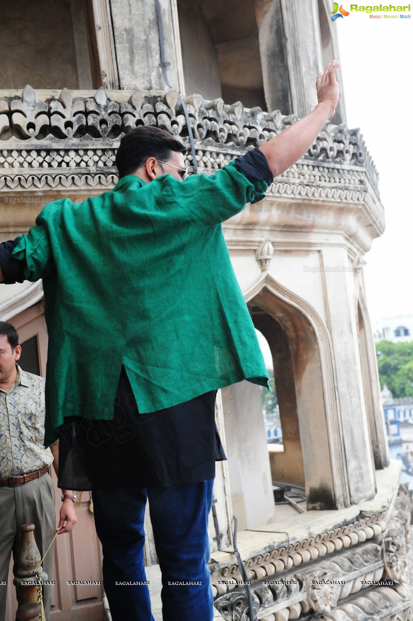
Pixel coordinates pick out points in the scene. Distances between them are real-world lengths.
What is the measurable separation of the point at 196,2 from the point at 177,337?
6060 mm

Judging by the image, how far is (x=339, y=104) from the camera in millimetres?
5867

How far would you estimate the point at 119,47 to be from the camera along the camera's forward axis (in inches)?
162

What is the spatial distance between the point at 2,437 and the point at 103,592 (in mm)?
1599

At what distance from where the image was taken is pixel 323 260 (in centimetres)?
502

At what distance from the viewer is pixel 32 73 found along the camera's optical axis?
5.65m

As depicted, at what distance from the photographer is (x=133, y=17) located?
416cm

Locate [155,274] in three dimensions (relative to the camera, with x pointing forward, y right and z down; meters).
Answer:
(1.40, -0.12, -0.08)

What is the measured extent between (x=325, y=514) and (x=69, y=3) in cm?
509

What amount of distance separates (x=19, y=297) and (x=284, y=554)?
2483 mm

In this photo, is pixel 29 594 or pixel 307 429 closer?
pixel 29 594

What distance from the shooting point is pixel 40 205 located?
368cm

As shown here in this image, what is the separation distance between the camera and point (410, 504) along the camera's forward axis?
6297mm

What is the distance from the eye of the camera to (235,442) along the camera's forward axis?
600 cm

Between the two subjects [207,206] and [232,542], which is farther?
[232,542]

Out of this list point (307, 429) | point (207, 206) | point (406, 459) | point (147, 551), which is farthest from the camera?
point (406, 459)

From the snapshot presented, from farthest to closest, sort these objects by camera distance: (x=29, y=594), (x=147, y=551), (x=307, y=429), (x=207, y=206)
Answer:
(x=307, y=429), (x=147, y=551), (x=29, y=594), (x=207, y=206)

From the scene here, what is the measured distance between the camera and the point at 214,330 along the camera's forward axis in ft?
4.66

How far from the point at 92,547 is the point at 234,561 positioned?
0.94m

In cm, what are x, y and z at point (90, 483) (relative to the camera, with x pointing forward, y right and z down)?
(150, -29, 43)

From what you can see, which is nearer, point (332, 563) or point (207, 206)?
point (207, 206)

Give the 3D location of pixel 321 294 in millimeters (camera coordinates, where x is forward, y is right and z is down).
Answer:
(4992, 945, -133)

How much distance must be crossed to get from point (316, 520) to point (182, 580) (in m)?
3.27
